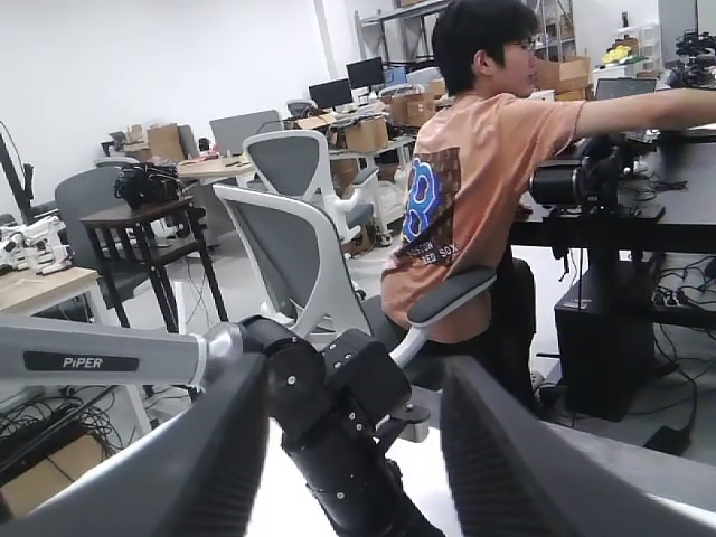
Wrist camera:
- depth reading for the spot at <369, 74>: 6.1m
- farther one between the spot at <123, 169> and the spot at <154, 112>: The spot at <154, 112>
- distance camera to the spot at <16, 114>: 3.9m
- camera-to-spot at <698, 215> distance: 1.2m
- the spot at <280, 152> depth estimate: 2.7m
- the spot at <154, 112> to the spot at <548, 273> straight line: 3.5m
